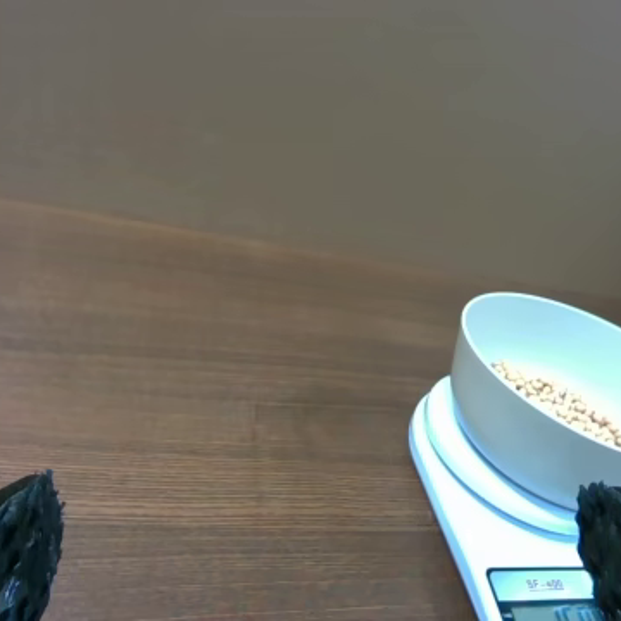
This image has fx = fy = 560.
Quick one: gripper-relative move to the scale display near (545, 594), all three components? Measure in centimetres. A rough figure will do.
right by 11, then down by 18, then forward by 12
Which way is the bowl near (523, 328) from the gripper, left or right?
right
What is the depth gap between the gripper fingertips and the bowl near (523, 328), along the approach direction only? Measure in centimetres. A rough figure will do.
29
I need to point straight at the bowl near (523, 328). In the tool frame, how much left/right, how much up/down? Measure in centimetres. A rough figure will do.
right by 14, then down by 12
